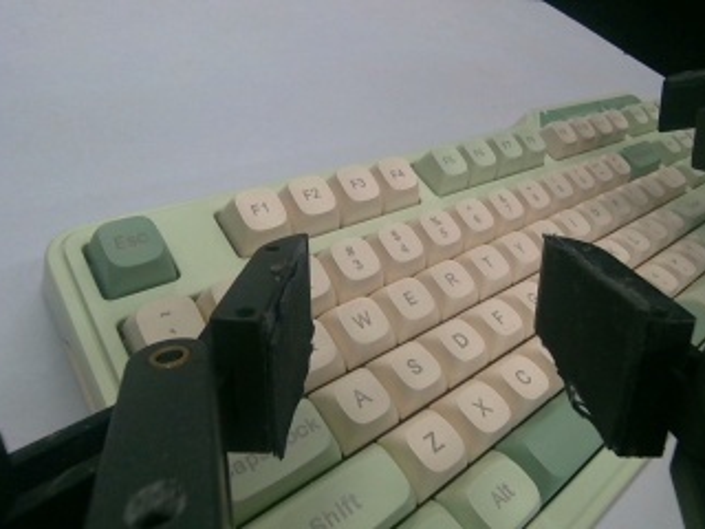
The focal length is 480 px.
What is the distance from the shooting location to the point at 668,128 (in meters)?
0.205

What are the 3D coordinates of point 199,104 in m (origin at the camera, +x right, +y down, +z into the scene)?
(-0.077, -0.080, 0.244)

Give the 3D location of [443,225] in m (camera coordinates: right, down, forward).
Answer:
(0.033, -0.014, 0.169)

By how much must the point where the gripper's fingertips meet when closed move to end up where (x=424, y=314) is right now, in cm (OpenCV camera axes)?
(0.6, 1.3, 3.3)

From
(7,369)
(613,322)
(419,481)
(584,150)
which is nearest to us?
(613,322)

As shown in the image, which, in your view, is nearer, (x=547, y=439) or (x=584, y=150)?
(x=547, y=439)

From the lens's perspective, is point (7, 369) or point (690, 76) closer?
point (7, 369)

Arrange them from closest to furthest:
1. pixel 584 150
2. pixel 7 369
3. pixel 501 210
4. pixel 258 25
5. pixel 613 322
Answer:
pixel 613 322 < pixel 7 369 < pixel 501 210 < pixel 584 150 < pixel 258 25

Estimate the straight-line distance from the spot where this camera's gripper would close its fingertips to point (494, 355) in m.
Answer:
0.051

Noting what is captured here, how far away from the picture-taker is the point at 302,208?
152 millimetres

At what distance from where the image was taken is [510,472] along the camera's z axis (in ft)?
0.386

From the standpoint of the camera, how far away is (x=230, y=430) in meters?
0.073

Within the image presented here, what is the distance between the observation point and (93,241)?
0.127m

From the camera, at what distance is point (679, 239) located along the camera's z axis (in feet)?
0.728

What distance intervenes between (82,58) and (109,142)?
2.82 inches

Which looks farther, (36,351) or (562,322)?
(36,351)

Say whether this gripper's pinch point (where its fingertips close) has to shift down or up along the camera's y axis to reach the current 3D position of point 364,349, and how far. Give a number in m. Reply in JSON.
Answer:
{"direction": "down", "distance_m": 0.021}

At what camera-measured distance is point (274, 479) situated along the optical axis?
10.3cm

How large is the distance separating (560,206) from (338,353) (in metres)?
0.131

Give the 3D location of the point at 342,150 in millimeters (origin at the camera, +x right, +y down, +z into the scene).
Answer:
(-5, -58, 247)

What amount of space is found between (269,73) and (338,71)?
4.7 cm

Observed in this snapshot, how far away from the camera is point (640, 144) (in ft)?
0.845

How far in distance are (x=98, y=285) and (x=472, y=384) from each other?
0.105 metres

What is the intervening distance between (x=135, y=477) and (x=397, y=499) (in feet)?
0.239

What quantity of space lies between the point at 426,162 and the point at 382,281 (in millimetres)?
66

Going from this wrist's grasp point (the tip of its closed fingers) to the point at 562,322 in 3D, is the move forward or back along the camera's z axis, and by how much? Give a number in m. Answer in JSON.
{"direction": "back", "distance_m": 0.022}

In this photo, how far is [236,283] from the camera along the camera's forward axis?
0.081m
